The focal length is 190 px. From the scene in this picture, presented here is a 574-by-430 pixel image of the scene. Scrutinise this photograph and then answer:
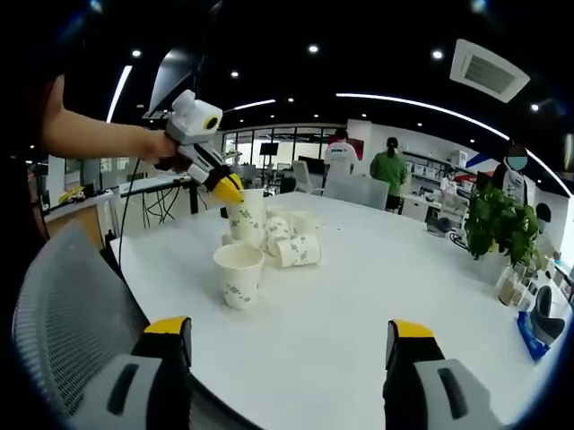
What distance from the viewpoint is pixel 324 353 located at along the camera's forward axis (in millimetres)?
201

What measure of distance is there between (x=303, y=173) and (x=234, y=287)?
212.8 centimetres

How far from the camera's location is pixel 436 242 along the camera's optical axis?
63.1 cm

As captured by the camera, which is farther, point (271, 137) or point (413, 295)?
point (271, 137)

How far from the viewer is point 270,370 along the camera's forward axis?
173mm

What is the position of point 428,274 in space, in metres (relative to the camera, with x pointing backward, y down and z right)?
(-0.387, 0.114, 0.370)

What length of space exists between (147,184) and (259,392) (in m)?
0.66

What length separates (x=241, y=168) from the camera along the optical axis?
4985 millimetres

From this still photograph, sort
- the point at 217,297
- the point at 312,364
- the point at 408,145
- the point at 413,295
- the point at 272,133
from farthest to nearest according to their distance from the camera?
the point at 272,133
the point at 408,145
the point at 413,295
the point at 217,297
the point at 312,364

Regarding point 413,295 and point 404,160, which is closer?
point 413,295

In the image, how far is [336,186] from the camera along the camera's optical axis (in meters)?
1.25

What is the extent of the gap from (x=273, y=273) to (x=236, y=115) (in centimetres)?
596.5

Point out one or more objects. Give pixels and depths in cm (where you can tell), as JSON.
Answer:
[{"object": "grey mesh chair", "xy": [62, 313]}, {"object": "held cup", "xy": [246, 219], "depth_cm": 30.4}, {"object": "upright cup", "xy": [238, 273], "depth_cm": 23.2}, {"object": "potted plant", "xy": [494, 225]}]

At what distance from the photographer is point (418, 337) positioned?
70mm

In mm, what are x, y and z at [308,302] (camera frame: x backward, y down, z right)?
(-296, 118, 35)

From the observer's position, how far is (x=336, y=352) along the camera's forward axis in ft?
0.66

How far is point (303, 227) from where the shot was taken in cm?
46.4

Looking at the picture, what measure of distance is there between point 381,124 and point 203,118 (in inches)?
219.07
